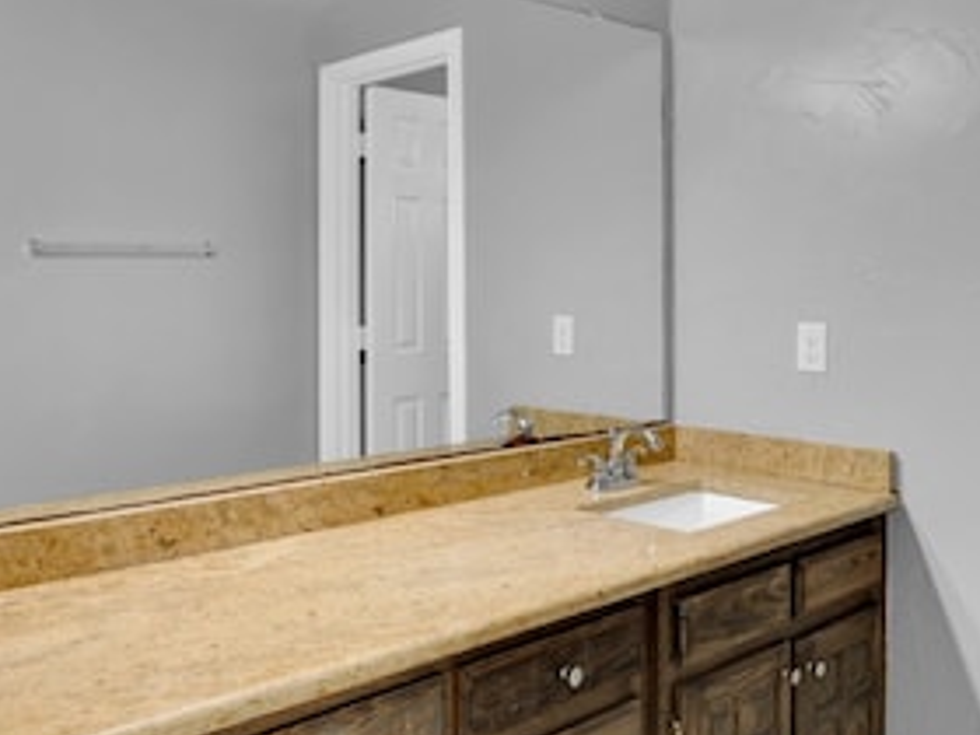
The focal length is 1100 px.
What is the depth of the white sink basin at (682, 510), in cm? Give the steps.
Edges: (609, 512), (772, 510)
Physical size ≈ 36.1 cm
Apparent size = √((772 − 609)² + (512 − 510)²) = 163 px
Distance from the camera = focal length × physical size ÷ apparent size = 1100 × 36.1 ÷ 163 = 243.6 cm
